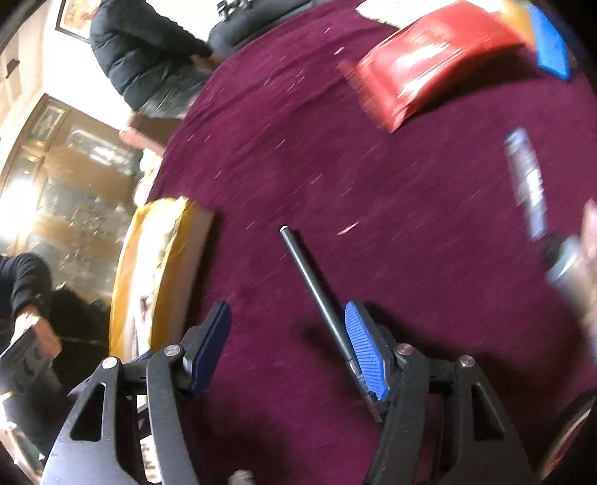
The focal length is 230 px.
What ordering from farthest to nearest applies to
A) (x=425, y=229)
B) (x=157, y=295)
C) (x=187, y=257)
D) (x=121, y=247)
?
1. (x=121, y=247)
2. (x=187, y=257)
3. (x=157, y=295)
4. (x=425, y=229)

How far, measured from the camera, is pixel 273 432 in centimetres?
12.3

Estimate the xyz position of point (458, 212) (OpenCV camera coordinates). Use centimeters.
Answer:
(9.3, -1.8, 9.9)

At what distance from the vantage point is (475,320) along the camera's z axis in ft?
0.259

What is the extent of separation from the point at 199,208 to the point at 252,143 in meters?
0.093

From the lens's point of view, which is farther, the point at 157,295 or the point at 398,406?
the point at 157,295

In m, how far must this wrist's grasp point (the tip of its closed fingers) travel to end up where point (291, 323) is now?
0.022

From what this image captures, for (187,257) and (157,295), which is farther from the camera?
(187,257)

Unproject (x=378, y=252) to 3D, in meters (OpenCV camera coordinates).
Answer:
(0.052, 0.004, 0.124)

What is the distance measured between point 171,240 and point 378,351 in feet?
0.674

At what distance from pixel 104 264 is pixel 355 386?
10.683 feet

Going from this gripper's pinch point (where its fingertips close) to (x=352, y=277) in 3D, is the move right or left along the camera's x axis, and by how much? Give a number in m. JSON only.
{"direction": "right", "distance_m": 0.037}

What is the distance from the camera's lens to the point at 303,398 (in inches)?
4.80

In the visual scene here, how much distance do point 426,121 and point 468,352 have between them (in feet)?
0.477

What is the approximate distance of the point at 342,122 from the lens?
0.168 m

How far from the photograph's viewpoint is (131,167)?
2497 mm

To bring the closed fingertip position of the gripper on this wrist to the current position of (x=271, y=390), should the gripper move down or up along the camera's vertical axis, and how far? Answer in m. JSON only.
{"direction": "down", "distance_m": 0.065}

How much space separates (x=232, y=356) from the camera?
16.8 cm

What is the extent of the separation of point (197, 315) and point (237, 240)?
8.7 centimetres

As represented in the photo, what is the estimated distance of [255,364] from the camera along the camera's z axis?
152 millimetres

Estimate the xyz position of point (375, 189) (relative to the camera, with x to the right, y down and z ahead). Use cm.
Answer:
(5.6, -3.5, 13.5)

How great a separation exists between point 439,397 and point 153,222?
0.382m

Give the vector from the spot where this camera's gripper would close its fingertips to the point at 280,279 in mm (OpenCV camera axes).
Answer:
(-5, -12, 32)

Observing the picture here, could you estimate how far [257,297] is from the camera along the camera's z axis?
0.170 metres

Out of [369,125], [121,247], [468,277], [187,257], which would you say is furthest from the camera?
[121,247]

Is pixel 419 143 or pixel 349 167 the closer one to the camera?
pixel 419 143

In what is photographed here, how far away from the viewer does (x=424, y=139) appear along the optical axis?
12.0cm
